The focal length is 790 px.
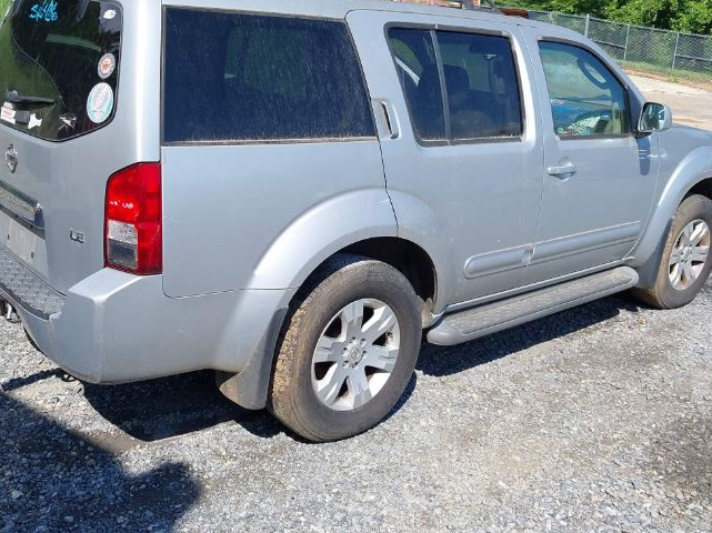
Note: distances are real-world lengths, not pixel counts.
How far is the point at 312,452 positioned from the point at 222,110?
5.16 ft

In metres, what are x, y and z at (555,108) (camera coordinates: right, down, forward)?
(1.10, -0.87, 4.37)

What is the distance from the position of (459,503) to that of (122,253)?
1.67 meters

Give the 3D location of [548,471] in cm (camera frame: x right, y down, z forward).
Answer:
(85, 90, 355)

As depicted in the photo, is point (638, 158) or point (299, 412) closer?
point (299, 412)

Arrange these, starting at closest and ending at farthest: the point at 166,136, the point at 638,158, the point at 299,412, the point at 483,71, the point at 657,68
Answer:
the point at 166,136 < the point at 299,412 < the point at 483,71 < the point at 638,158 < the point at 657,68

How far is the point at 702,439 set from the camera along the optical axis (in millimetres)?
3946

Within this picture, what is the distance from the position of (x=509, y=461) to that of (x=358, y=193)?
1.39 metres

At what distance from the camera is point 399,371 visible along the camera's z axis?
3.74 meters

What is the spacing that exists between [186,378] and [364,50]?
76.2 inches

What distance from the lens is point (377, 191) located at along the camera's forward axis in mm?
3430

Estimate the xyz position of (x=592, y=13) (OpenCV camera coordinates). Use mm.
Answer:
(13081, -13998, 43804)

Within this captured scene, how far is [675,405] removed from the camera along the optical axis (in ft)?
14.0

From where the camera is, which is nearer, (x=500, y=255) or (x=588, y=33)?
(x=500, y=255)

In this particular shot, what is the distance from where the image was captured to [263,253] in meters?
3.09

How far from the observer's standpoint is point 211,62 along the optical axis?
2961 millimetres

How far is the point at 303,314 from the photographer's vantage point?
328 cm

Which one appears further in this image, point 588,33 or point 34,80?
point 588,33

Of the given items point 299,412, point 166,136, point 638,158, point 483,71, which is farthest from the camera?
point 638,158

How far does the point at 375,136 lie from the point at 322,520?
5.29ft

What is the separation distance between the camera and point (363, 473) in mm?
3413

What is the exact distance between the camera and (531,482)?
136 inches

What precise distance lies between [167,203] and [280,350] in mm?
843
